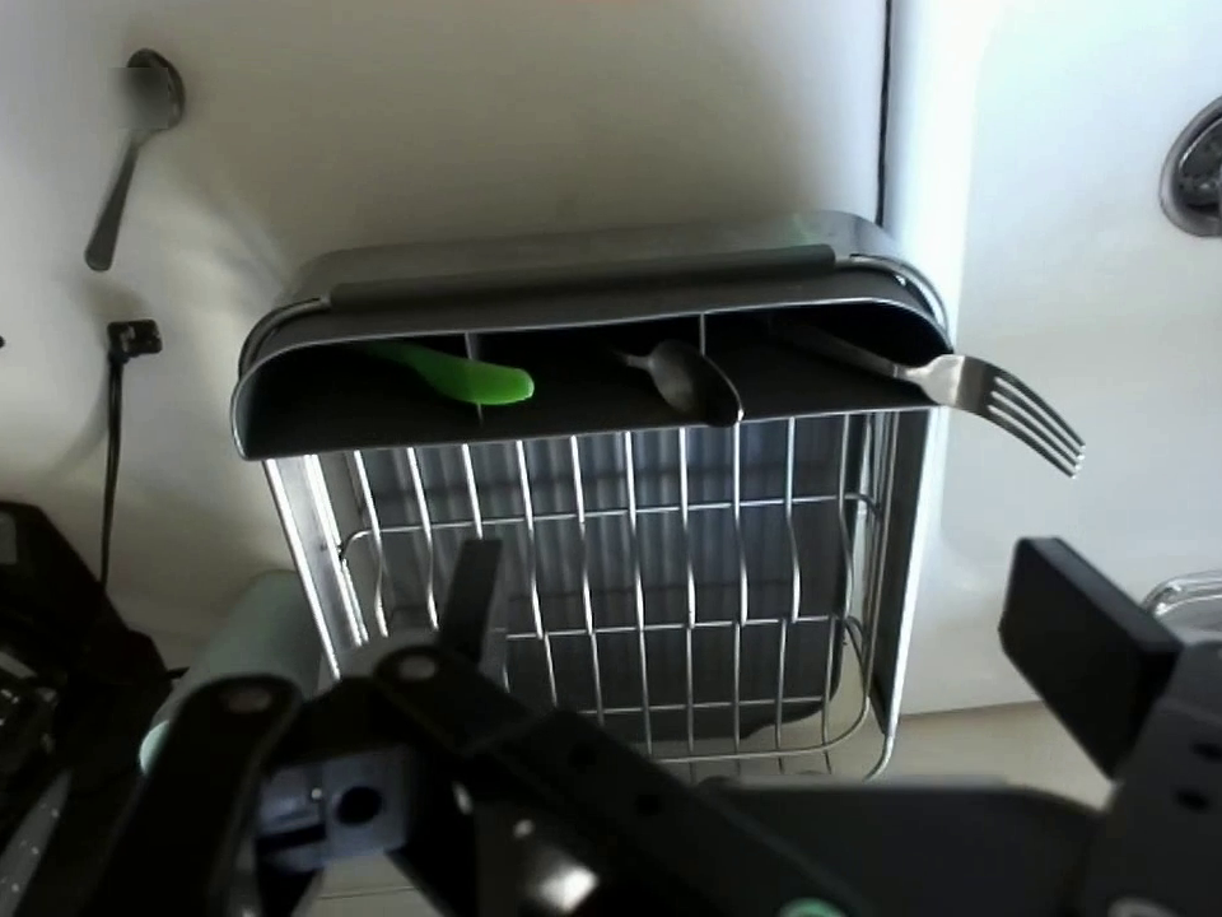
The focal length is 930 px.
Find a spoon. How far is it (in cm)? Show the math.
Position in the image: (693, 383)
Edge pixels: (653, 349), (736, 424)
Apparent size = √((736 - 653)² + (424 - 349)²) = 112 px
True size ≈ 4.8 cm
Distance from the camera = focal length × true size / apparent size = 930 × 4.8 / 112 = 39.9 cm
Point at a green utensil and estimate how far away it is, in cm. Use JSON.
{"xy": [477, 383], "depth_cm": 38.4}
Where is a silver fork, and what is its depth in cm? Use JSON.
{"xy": [959, 380], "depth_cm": 38.2}
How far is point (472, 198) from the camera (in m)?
0.496
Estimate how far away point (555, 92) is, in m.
0.468
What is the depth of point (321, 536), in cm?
51.4
